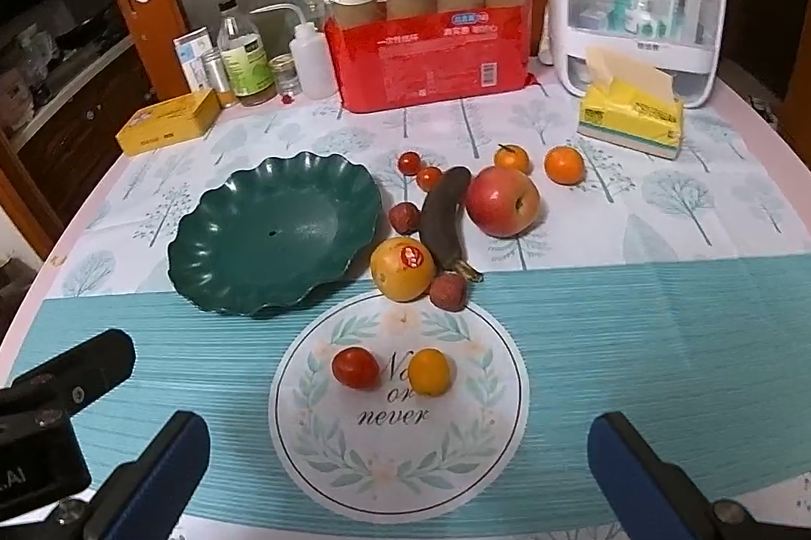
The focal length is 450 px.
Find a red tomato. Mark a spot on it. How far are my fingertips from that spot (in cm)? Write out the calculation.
Where the fingertips would meet: pixel (403, 407), depth ≈ 12.9 cm
Red tomato: pixel (356, 367), depth ≈ 33.0 cm
Forward = object depth − fingertip depth = 33.0 − 12.9 = 20.1 cm
Right of the fingertips ≈ -3.3 cm
Down from the fingertips ≈ 2.6 cm
Straight-line distance = √(forward² + right² + down²) = √(20.1² + (-3.3)² + 2.6²) = 20.5 cm
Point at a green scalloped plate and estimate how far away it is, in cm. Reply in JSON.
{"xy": [274, 241], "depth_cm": 45.9}
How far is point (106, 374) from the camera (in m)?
0.119
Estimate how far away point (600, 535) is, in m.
0.243
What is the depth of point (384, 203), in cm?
48.4
